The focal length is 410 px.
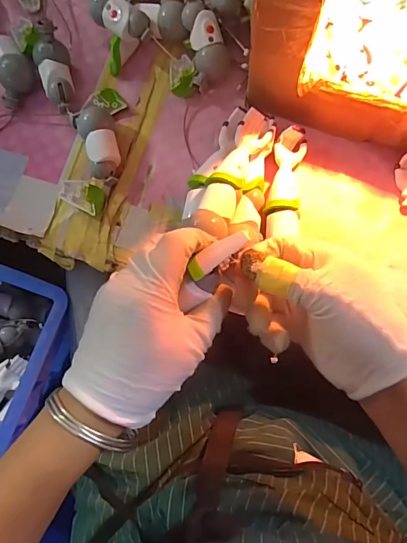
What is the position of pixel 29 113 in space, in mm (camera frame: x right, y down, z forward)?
(-187, -170, 441)

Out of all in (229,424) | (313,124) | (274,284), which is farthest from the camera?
(229,424)

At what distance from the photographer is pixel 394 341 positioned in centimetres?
23.4

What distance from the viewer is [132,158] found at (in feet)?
1.379

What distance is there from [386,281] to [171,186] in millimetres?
227

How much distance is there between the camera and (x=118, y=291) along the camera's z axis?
24.9 centimetres

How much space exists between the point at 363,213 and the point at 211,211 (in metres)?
0.157

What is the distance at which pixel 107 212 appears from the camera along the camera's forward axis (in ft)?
1.361

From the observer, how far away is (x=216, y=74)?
417mm

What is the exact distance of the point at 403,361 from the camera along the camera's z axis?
0.765 feet

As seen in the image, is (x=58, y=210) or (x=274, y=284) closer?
(x=274, y=284)

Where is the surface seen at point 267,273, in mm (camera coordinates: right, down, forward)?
(40, 1, 259)

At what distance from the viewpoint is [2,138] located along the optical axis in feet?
1.432

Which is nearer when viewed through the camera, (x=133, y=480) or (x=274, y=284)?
(x=274, y=284)

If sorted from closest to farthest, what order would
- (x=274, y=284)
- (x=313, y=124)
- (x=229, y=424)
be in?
(x=274, y=284) → (x=313, y=124) → (x=229, y=424)

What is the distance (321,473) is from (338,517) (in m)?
0.042

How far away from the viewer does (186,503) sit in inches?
14.56

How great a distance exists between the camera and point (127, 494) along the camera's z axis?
1.347ft

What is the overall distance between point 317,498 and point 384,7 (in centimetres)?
46.8

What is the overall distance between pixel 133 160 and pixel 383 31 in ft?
0.919

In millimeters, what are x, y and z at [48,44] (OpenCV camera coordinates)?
(-156, -229, 412)

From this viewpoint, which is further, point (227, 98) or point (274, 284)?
point (227, 98)
